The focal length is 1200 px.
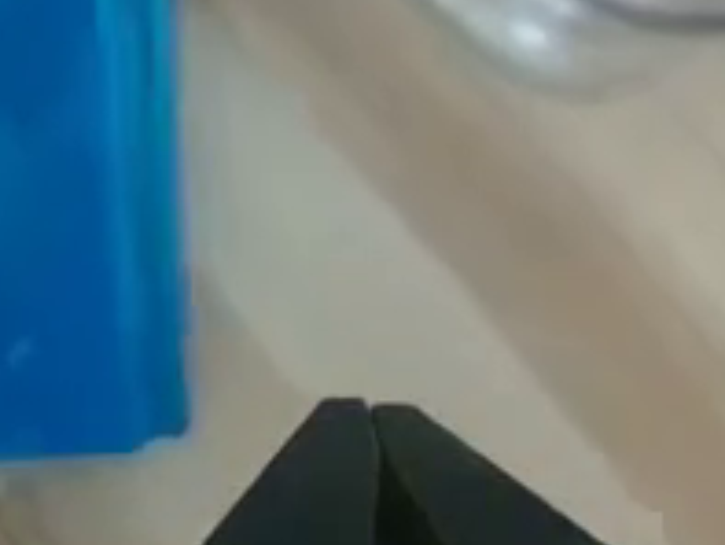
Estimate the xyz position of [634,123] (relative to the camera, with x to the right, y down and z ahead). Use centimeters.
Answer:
(6.2, -3.4, 28.1)

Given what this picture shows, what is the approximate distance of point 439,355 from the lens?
0.278 metres

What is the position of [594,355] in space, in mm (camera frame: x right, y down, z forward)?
(52, 19, 278)

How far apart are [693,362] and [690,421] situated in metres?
0.013

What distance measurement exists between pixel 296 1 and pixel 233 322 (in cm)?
7.8

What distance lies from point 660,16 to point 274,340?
117 mm

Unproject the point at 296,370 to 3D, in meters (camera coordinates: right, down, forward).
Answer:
(-0.016, 0.023, 0.279)

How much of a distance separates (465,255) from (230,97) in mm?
67

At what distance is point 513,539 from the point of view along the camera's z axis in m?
0.078

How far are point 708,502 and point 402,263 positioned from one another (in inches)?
3.40

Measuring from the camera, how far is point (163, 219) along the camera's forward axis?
265mm

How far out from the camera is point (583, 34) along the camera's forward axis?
0.282m

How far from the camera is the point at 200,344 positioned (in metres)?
0.279

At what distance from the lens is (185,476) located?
0.278 metres

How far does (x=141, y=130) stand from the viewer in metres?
0.262

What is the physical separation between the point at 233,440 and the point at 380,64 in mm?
95

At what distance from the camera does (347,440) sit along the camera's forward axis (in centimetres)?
9.5

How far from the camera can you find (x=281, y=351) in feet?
0.915
